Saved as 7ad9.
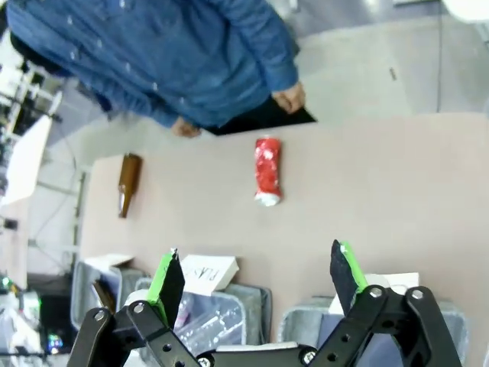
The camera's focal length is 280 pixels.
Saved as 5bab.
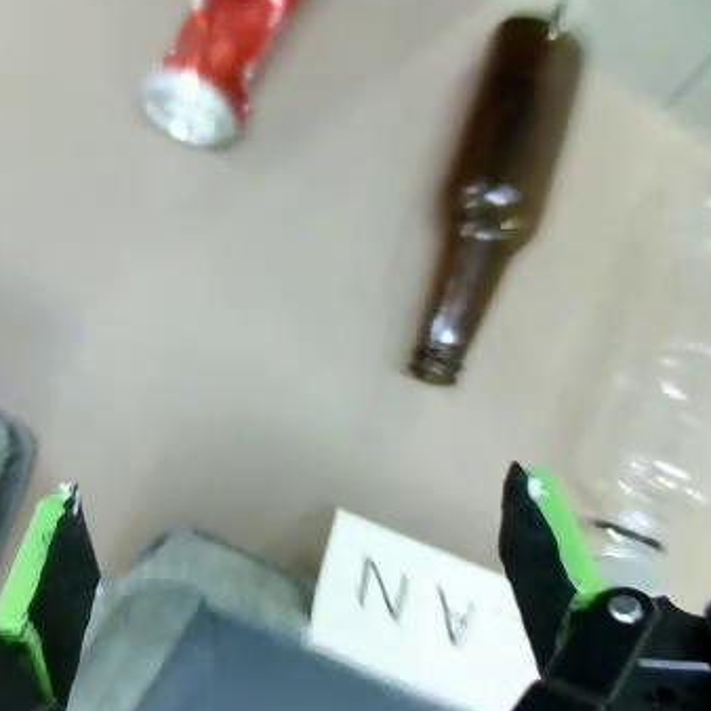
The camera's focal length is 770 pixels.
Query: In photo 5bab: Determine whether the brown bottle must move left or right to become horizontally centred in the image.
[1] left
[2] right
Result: 1
